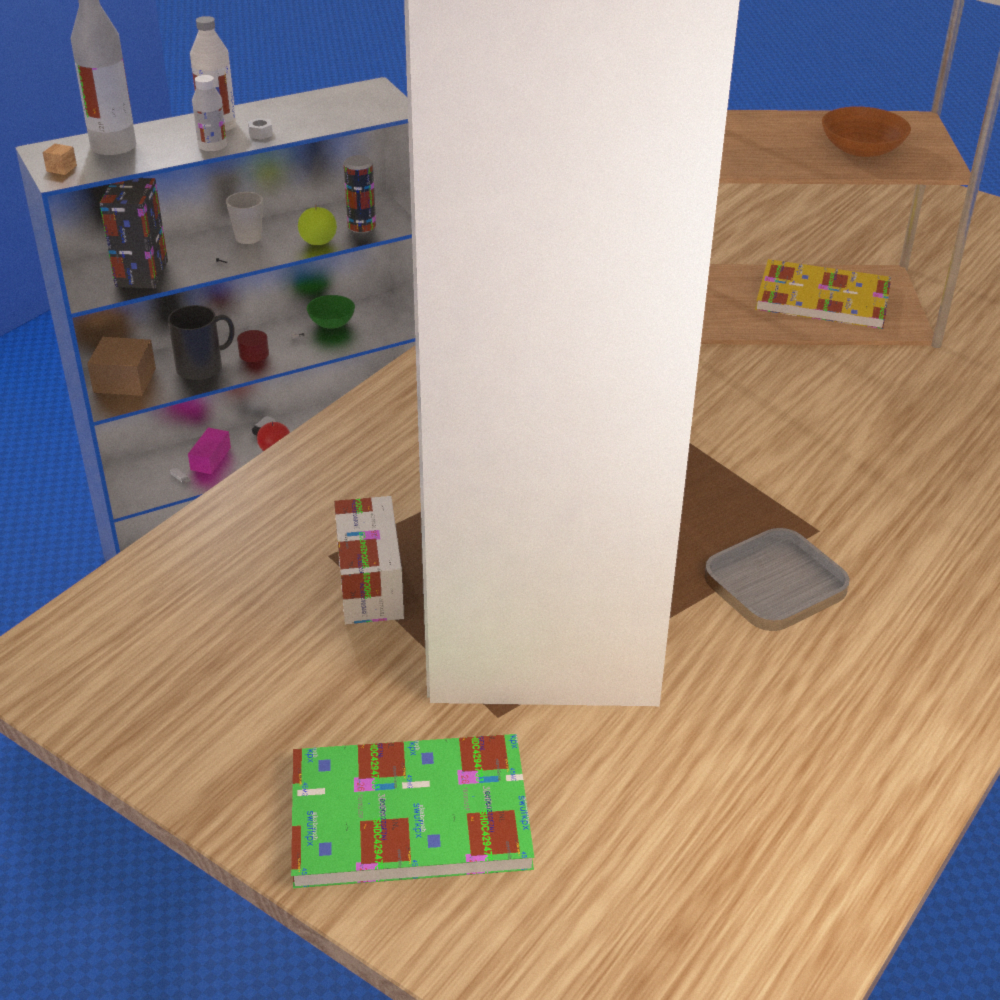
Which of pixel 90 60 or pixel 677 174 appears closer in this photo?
pixel 677 174

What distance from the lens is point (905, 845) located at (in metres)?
1.333

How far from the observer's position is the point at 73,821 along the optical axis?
2.469 metres

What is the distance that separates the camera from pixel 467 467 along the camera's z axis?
127.7 centimetres

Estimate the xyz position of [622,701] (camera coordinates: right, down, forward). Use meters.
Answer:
(0.123, 0.203, 1.461)

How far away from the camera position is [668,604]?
54.22 inches

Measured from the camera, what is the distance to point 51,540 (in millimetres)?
3039

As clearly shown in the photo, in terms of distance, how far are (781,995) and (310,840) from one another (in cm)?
43.1

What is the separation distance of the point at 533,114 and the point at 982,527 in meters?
0.880

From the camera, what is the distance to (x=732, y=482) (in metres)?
1.751

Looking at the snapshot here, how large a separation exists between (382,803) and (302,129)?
1.490 meters

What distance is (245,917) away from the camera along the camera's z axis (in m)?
2.323

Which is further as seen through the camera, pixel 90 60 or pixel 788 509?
pixel 90 60

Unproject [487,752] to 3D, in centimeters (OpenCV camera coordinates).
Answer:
(-1.2, 24.2, 139.1)

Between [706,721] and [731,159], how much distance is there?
2.604 feet

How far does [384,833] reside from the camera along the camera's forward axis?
131.5 centimetres

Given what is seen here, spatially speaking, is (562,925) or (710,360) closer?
(562,925)
